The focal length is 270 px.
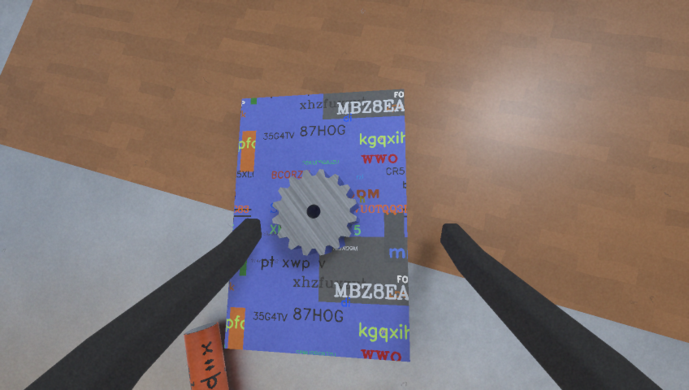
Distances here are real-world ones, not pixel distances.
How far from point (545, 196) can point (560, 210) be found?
0.012m

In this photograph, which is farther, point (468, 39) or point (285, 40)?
point (285, 40)

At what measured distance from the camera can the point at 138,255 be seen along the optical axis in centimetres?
20.7

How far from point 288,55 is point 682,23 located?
0.879 ft

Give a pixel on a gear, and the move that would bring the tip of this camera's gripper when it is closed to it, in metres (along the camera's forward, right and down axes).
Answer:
[305, 207], offset (-0.002, -0.027, -0.014)

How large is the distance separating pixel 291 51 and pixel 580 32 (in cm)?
20.6

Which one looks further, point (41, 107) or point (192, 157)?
point (41, 107)

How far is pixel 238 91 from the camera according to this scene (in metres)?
0.215

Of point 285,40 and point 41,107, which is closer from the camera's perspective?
point 285,40

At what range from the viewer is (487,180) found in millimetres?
179

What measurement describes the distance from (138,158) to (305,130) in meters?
0.142

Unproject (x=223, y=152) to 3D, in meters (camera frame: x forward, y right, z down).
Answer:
(0.209, -0.093, -0.033)

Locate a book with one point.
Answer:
(348, 279)

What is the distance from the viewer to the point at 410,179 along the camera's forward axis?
186 mm

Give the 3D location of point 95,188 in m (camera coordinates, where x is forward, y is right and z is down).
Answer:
(0.221, -0.204, -0.006)

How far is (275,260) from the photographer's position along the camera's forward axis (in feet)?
0.596

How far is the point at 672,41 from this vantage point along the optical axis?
0.579 ft

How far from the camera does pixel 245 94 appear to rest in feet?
0.700

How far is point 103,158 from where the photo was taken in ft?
0.731

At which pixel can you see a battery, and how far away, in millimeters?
[205, 358], 170 millimeters
